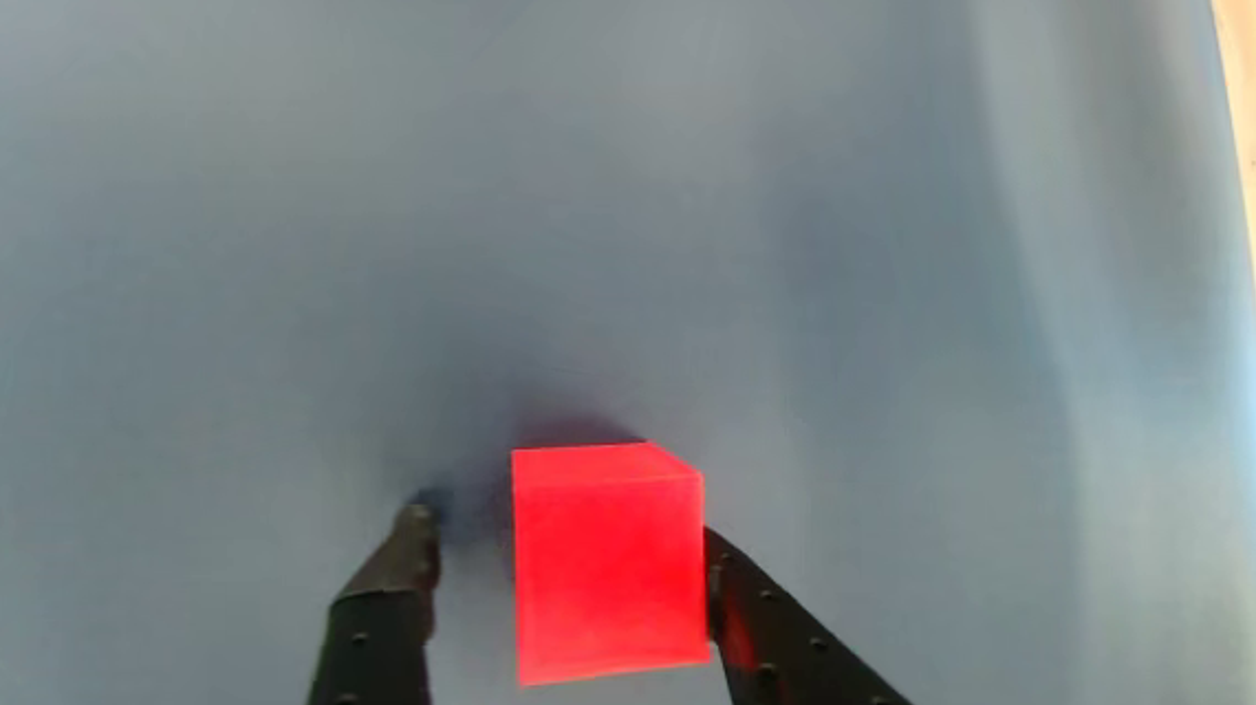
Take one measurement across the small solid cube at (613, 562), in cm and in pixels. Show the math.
Actual span ≈ 3.7 cm
Edges: (513, 566), (703, 560)
Apparent span = √((703 − 513)² + (566 − 560)²) = 190 px
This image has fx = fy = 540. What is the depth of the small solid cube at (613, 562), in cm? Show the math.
Distance = focal length × actual span ÷ apparent span = 540 × 3.7 ÷ 190 = 10.5 cm
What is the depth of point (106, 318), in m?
0.128
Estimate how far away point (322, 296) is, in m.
0.134
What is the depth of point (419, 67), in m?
0.136
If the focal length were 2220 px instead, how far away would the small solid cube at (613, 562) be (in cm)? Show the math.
Distance = focal length × actual span ÷ apparent span = 2220 × 3.7 ÷ 190 = 43.2 cm
